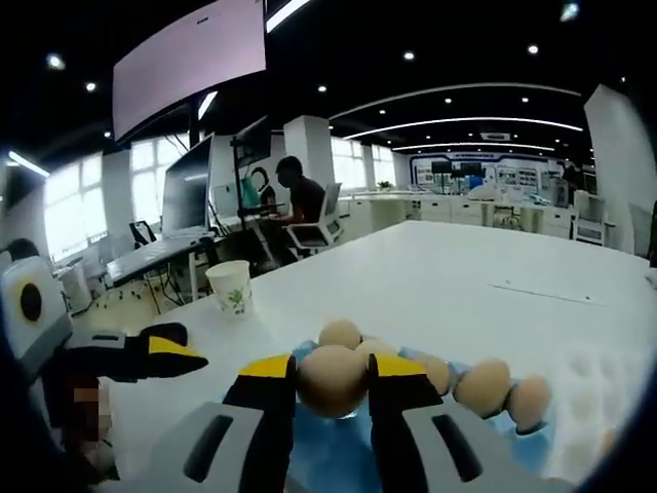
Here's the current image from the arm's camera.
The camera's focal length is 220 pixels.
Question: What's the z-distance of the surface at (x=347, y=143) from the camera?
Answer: The surface at (x=347, y=143) appears at a camera distance of 18.6 ft.

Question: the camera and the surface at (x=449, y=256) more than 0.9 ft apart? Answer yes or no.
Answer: yes

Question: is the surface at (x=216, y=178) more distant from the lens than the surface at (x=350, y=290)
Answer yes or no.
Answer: yes

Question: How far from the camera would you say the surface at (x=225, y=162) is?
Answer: Relative to the camera, the surface at (x=225, y=162) sits at a depth of 13.2 ft.

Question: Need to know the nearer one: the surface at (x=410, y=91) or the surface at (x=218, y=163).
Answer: When the surface at (x=410, y=91) and the surface at (x=218, y=163) are compared by distance to the camera, the closer is the surface at (x=410, y=91).

